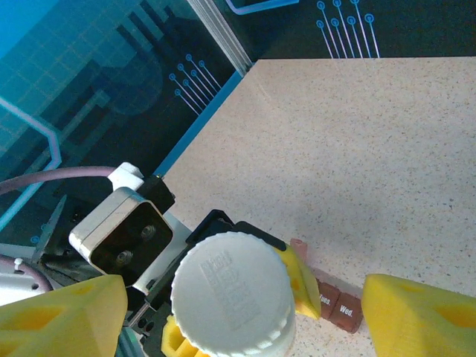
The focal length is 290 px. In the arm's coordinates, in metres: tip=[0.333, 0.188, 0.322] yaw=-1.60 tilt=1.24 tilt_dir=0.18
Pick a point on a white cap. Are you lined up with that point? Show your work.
White cap: pixel (232, 297)
Spot straight below the gripper: (249, 293)
Offset right in the image ≈ -0.006 m
Offset up in the image ≈ -0.001 m
Image right, in the arm's axes = (cos(yaw), sin(yaw)) = (cos(-1.60), sin(-1.60)) = (-0.029, -1.000)
Image up, in the arm's axes = (-sin(yaw), cos(yaw)) = (1.000, -0.029)
Move = offset right × image right + offset up × image up = -0.006 × (-0.029, -1.000) + (-0.001) × (1.000, -0.029) = (-0.001, 0.006) m
Goal = tip + move = (0.333, 0.188) + (-0.001, 0.006) = (0.332, 0.194) m
Length of the move = √((-0.001)² + 0.006²) = 0.006 m
Lined up (within 0.02 m)? 0.006 < 0.02, so yes
